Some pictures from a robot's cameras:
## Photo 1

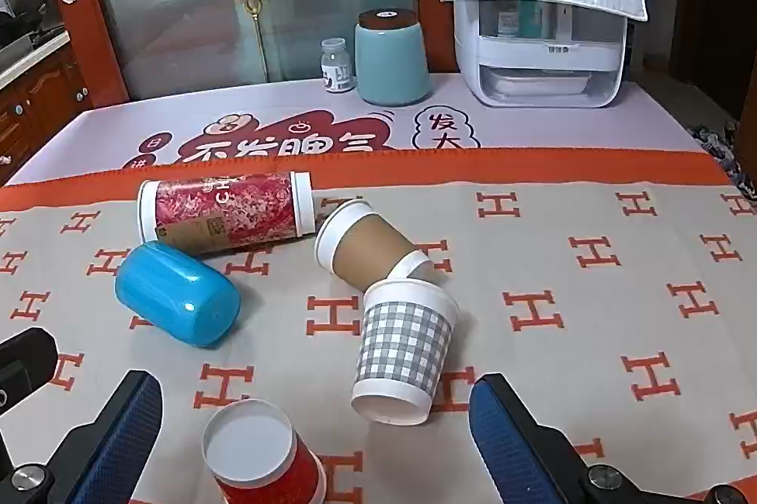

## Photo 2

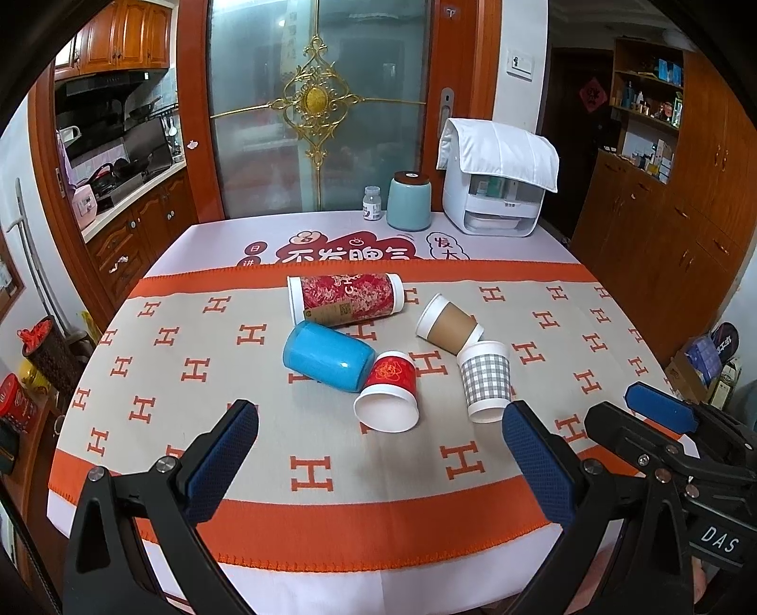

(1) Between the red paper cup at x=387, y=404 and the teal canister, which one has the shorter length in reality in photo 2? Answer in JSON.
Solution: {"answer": "red paper cup"}
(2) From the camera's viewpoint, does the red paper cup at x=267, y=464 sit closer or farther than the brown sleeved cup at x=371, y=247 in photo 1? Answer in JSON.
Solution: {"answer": "closer"}
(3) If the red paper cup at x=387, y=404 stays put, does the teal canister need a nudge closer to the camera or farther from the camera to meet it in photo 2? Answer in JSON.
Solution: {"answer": "closer"}
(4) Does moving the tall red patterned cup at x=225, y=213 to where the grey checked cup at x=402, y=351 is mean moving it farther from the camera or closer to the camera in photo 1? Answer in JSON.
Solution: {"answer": "closer"}
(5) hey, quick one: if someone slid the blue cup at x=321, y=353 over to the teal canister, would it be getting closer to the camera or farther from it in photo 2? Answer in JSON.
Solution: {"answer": "farther"}
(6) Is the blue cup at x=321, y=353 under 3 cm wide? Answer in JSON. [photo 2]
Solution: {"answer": false}
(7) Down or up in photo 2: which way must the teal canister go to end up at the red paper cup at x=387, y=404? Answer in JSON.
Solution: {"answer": "down"}
